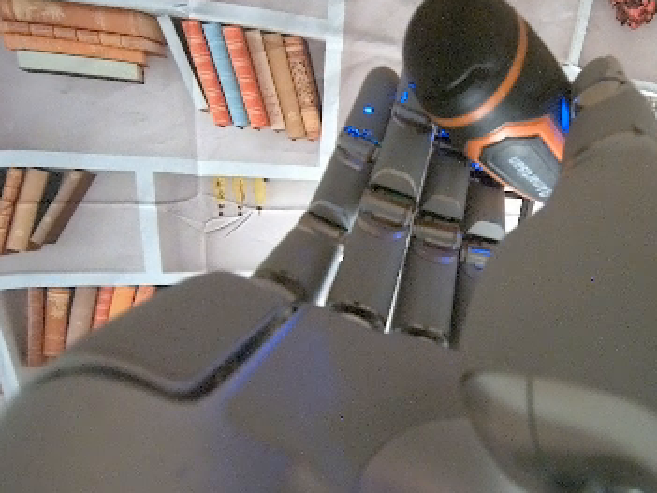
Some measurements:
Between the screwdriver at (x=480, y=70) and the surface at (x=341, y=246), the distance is 5.7 centimetres.
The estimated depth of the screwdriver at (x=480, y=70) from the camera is 10.0 centimetres.
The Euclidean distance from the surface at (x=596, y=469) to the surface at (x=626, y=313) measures 1.8 centimetres.
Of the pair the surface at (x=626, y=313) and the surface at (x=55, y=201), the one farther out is the surface at (x=55, y=201).
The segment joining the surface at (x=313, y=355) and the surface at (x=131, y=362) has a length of 2.4 centimetres.
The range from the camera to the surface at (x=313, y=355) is 6.9 centimetres.
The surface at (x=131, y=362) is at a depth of 6.7 centimetres.
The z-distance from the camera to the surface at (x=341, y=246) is 11.9 centimetres.
